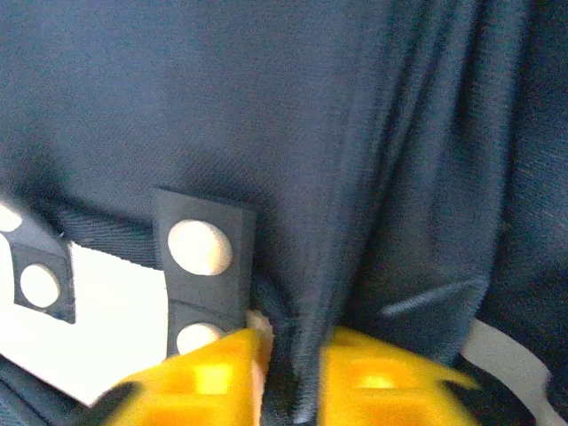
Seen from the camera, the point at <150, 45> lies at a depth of 94mm.
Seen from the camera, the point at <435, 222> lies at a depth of 81mm.
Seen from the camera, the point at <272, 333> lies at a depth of 96mm.
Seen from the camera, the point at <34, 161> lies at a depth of 119mm.
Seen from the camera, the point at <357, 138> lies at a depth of 77mm.
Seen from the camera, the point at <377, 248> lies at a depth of 88mm.
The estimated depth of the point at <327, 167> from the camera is 82mm.
